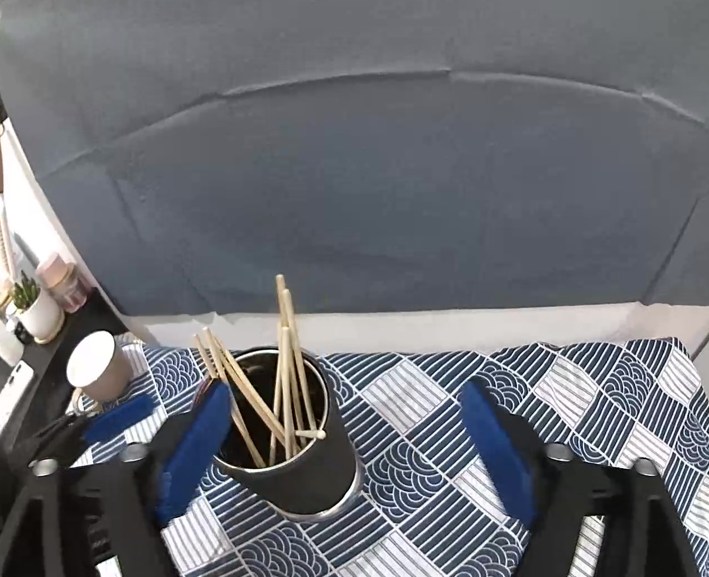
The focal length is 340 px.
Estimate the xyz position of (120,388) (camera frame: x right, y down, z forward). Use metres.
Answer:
(-0.343, 0.147, 0.405)

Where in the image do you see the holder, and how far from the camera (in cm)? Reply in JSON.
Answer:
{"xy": [298, 474], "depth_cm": 20.3}

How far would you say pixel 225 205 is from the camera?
1.195 ft

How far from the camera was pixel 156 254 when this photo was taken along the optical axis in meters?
0.429

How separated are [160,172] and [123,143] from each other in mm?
63

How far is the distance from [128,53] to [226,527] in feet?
1.671

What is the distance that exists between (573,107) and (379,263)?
11.07 inches

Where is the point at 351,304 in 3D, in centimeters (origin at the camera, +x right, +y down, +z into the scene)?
(-0.4, 2.1, 46.0)

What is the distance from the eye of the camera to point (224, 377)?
0.239 m

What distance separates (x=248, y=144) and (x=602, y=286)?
1.593 feet

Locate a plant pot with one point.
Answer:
(39, 312)

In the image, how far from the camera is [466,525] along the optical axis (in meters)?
0.267

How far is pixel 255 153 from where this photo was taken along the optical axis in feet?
1.037

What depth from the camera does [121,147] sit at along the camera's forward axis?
0.310 m

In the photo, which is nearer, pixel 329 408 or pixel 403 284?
pixel 329 408

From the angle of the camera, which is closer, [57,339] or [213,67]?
[213,67]

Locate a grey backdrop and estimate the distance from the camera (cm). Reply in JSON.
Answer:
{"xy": [399, 172], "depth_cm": 32.1}

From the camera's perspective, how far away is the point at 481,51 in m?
0.226

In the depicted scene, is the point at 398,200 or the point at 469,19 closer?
the point at 469,19

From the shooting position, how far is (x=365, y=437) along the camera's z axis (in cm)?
35.4
